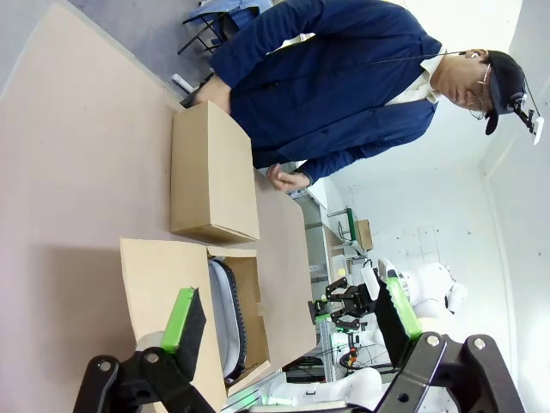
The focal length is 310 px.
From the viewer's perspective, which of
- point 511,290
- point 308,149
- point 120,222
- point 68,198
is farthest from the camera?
point 511,290

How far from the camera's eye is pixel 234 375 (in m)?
0.474

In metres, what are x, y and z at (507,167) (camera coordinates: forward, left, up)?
(2.706, -2.523, 0.474)

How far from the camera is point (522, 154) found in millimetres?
2411

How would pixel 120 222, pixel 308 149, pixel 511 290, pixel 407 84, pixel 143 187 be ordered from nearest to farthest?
pixel 120 222, pixel 143 187, pixel 407 84, pixel 308 149, pixel 511 290

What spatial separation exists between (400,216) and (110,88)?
354.5 cm

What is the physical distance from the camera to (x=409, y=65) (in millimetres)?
674

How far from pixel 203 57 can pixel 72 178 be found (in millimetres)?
2325

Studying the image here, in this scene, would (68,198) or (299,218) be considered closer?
(68,198)

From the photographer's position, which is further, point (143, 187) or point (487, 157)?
point (487, 157)

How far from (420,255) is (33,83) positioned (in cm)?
365.0

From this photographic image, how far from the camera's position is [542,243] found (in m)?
2.188

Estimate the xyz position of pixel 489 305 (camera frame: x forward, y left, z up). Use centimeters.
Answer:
(280.6, -240.1, -106.2)

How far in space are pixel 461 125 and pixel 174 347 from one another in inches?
138.78

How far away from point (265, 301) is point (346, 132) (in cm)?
51.0

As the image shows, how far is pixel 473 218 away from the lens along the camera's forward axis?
3.149m

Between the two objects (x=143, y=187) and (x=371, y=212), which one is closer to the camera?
(x=143, y=187)

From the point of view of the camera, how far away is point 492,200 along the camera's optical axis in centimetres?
309.1

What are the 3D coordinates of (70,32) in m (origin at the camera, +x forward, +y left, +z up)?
(0.340, 0.308, 0.268)

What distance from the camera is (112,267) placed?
38.2 cm

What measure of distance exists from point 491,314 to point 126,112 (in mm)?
3763

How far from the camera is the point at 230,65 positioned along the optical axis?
67.2 centimetres

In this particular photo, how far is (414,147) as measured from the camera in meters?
3.216
